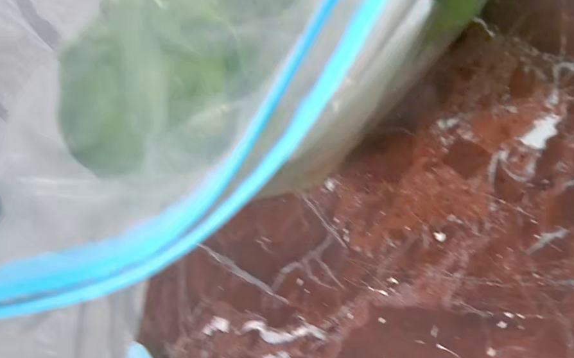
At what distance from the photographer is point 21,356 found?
60.7cm

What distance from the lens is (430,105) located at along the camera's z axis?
295 mm

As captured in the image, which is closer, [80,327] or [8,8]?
[80,327]

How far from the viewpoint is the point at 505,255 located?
21.3 centimetres

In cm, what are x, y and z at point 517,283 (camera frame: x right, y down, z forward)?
(11.9, 4.9, 20.1)

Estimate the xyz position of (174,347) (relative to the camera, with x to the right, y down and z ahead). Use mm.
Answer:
(-124, 180, 504)

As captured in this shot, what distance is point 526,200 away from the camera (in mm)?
214

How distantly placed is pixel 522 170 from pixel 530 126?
2.4 centimetres

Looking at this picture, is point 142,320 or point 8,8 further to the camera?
point 8,8

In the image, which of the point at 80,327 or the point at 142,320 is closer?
the point at 142,320

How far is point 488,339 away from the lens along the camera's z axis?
204mm

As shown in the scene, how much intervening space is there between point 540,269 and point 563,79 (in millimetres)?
97

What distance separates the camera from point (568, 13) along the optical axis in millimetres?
231

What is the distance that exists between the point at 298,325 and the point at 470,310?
154mm

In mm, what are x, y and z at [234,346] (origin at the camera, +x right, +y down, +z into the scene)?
(-47, 146, 402)

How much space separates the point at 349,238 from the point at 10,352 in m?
0.511

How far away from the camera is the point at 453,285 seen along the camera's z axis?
9.16 inches

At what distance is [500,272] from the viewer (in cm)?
21.2

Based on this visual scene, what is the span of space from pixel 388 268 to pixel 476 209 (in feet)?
0.234

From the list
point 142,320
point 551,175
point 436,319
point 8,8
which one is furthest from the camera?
point 8,8

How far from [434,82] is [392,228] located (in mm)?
99

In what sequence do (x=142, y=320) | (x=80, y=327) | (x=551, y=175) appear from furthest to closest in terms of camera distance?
(x=80, y=327) > (x=142, y=320) > (x=551, y=175)

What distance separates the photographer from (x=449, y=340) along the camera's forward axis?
0.733ft
